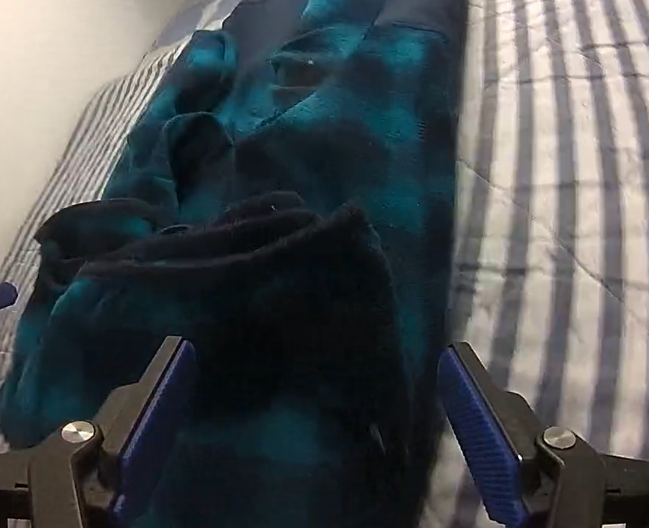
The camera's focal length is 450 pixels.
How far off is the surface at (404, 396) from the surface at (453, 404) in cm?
5.1 cm

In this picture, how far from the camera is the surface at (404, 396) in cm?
15.7 cm

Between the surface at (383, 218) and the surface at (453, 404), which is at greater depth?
the surface at (383, 218)

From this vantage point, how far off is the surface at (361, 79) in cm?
22.8 cm

